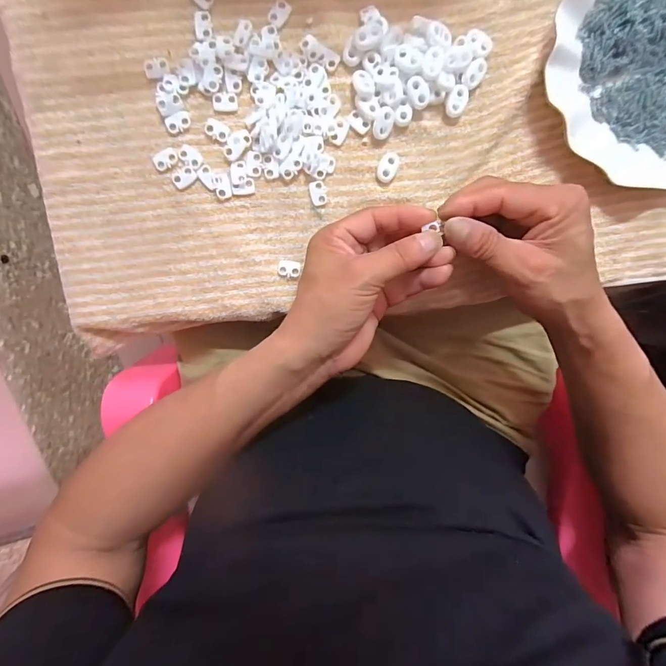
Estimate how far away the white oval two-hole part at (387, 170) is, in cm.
30.1
